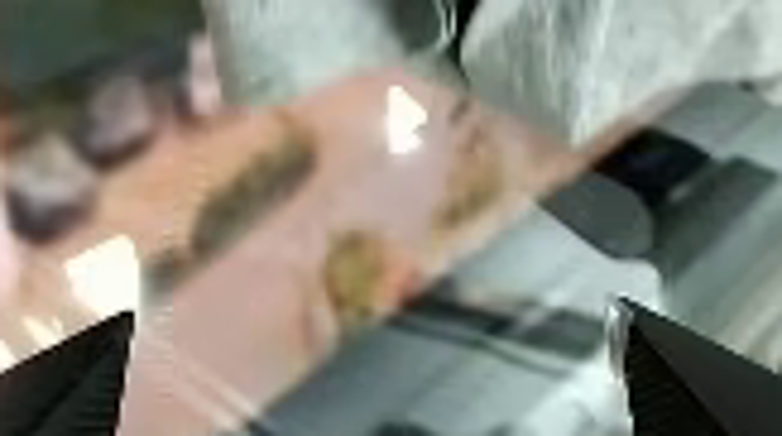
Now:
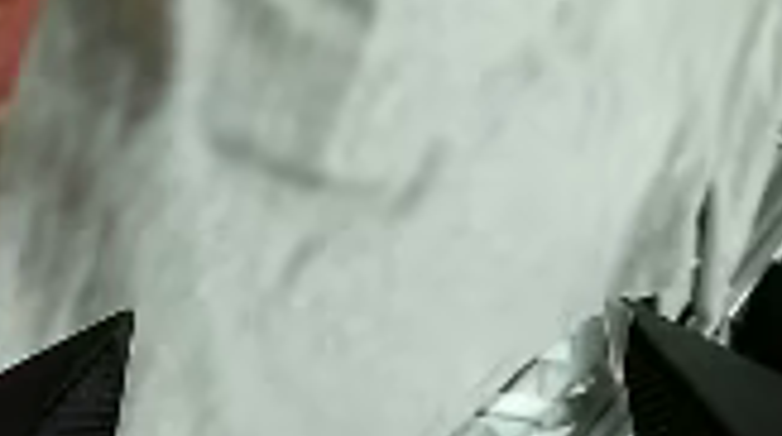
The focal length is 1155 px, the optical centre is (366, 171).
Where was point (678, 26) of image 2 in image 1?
out of view
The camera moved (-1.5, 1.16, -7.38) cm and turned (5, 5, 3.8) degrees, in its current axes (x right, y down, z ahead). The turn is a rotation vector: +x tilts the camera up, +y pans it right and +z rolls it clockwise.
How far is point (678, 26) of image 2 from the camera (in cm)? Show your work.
In image 1: out of view, so can't triangulate
Depth ≈ 53.9 cm
